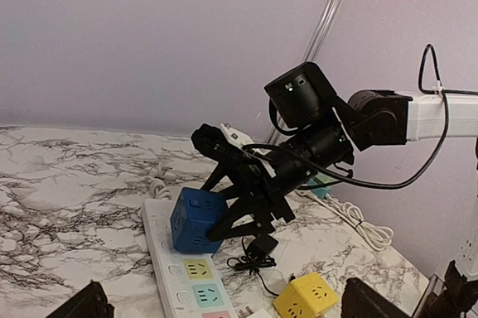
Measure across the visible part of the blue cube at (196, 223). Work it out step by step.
True size ≈ 8.1 cm
Edges: (192, 253), (202, 191)
Size in the image = √((202 − 192)² + (253 − 191)²) = 63 px
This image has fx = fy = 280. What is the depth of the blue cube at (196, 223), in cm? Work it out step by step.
Distance = focal length × true size ÷ size in the image = 280 × 8.1 ÷ 63 = 36.0 cm
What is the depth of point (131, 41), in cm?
59.1
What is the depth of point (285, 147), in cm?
32.5
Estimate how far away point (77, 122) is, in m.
0.61
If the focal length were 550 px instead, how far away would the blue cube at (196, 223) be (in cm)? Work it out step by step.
Distance = focal length × true size ÷ size in the image = 550 × 8.1 ÷ 63 = 70.7 cm
